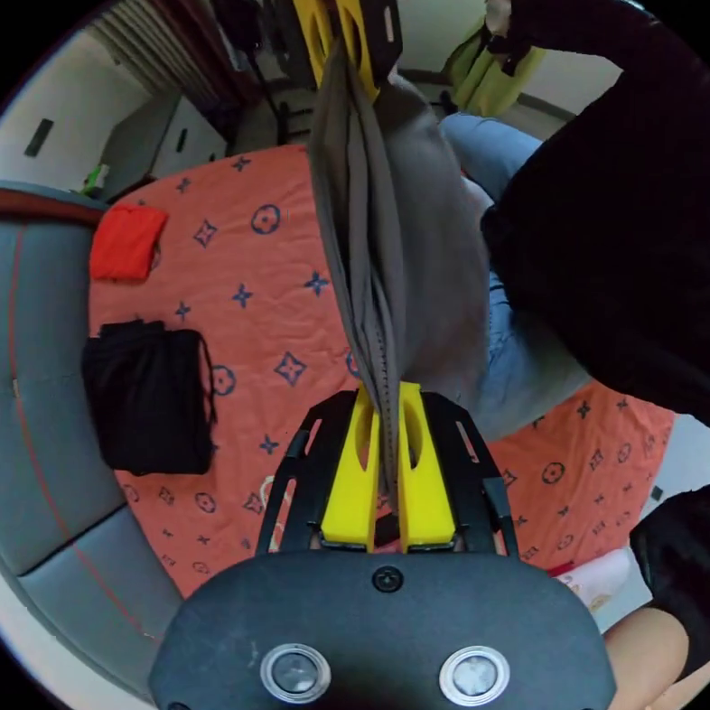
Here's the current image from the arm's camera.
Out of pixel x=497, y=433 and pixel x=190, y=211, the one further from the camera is pixel x=190, y=211.
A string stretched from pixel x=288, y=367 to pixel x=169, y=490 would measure 577 millimetres.
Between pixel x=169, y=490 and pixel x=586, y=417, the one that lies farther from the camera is pixel x=169, y=490.
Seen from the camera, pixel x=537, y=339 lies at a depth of 378 millimetres.
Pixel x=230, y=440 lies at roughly 573 millimetres from the camera.
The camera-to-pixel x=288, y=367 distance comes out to 555 millimetres.
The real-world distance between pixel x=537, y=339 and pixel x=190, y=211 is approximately 846 millimetres.
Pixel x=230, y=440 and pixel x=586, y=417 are 954 millimetres apart.
